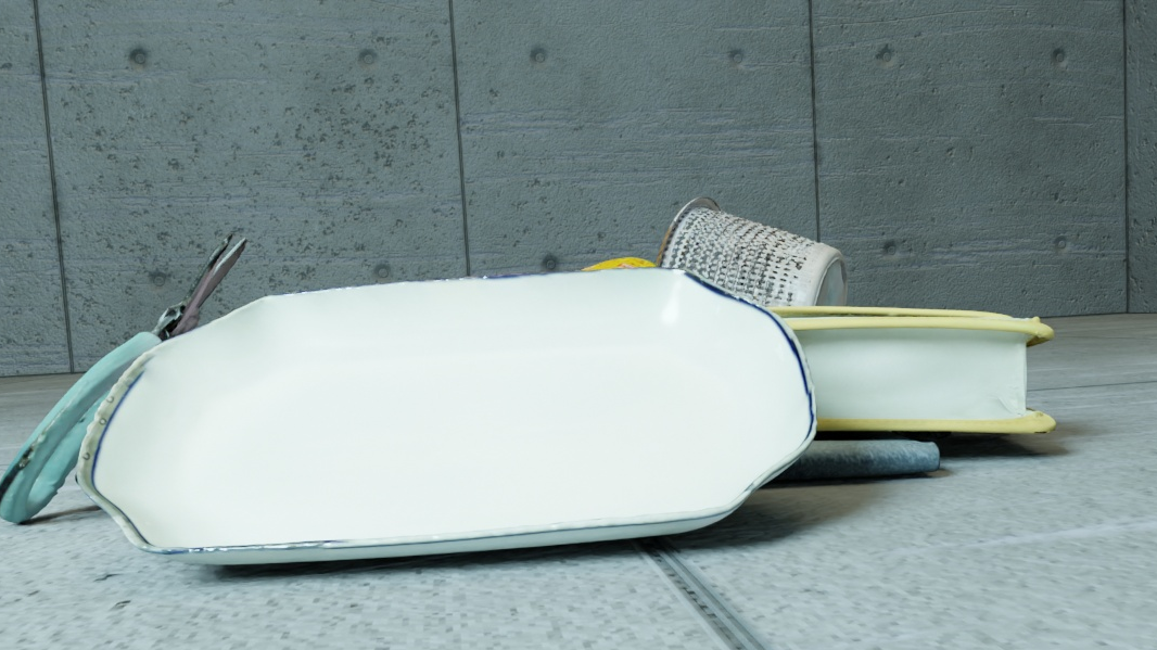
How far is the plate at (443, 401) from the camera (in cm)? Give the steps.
Endpoints: (79, 452), (816, 401)
True size ≈ 28.4 cm
Size in the image = sqrt((816 - 79)^2 + (452 - 401)^2) = 739 px
Focal length ≈ 1000 px
Distance = focal length * true size / size in the image = 1000 * 28.4 / 739 = 38.4 cm
